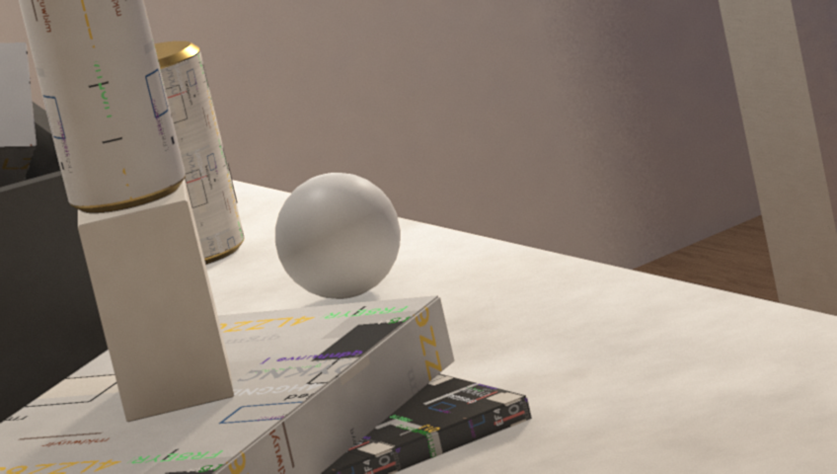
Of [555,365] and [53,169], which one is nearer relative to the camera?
[555,365]

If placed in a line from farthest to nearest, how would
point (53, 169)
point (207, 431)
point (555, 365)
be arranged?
1. point (53, 169)
2. point (555, 365)
3. point (207, 431)

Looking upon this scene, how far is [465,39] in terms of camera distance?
523.0 centimetres

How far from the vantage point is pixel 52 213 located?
1.730 meters

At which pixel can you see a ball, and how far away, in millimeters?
(338, 235), 1821 millimeters

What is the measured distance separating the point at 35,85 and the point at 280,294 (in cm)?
294.6

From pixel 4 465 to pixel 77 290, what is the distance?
0.224 meters

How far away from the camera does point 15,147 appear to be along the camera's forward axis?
5.955ft

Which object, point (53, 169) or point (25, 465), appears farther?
point (53, 169)

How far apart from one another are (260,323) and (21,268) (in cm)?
13.7

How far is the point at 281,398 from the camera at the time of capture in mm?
1535

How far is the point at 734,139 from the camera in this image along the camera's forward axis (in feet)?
18.238

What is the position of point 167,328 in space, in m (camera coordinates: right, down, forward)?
(-0.111, 0.040, 1.543)

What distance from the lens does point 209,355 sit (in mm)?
1548

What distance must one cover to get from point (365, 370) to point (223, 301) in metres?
0.347

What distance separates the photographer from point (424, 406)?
1.593m

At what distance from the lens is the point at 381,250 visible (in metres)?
1.832

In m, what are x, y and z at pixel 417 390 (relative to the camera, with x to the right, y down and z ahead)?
(-0.001, 0.071, 1.617)
